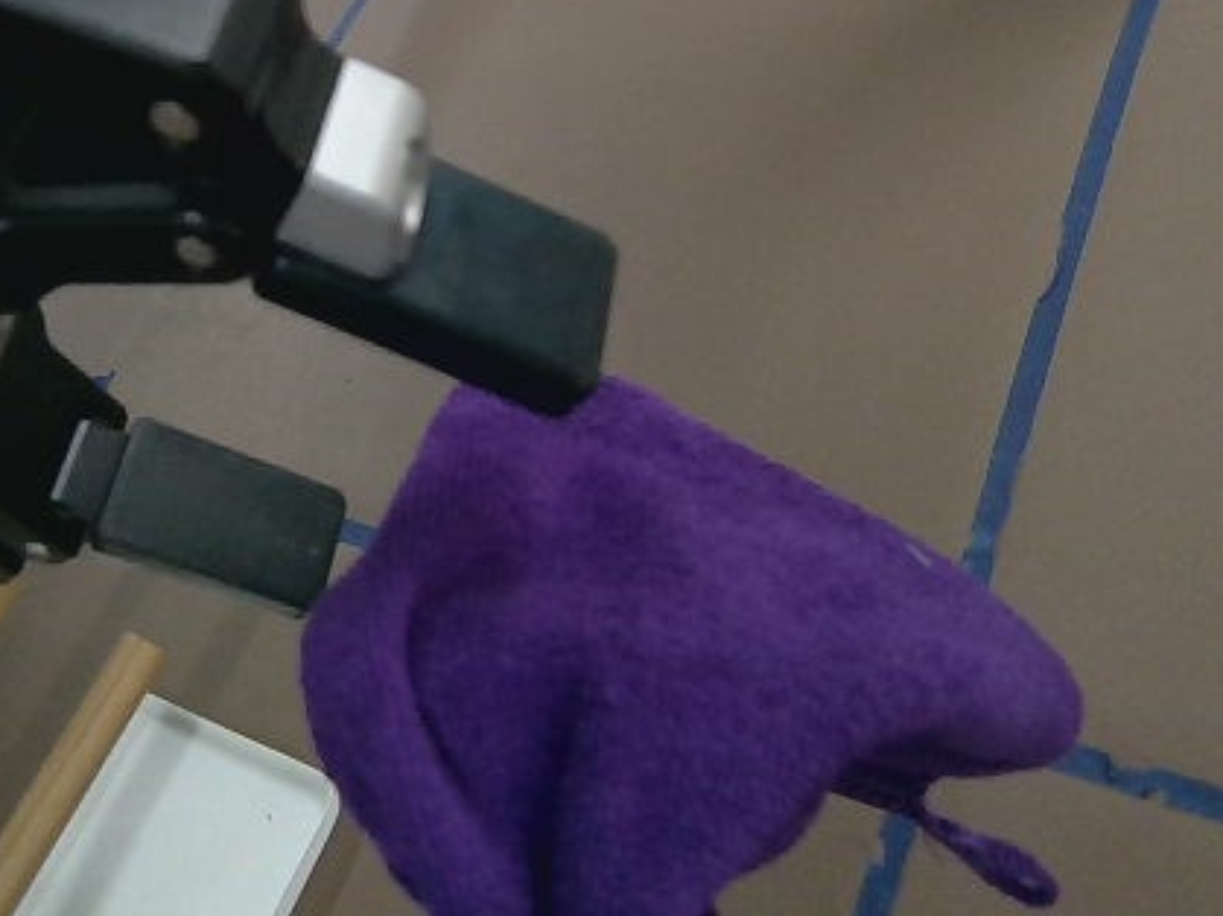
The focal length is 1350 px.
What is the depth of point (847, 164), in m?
0.56
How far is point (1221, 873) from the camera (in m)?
0.35
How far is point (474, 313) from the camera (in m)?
0.15
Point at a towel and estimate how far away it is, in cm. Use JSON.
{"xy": [608, 651], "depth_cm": 17.7}
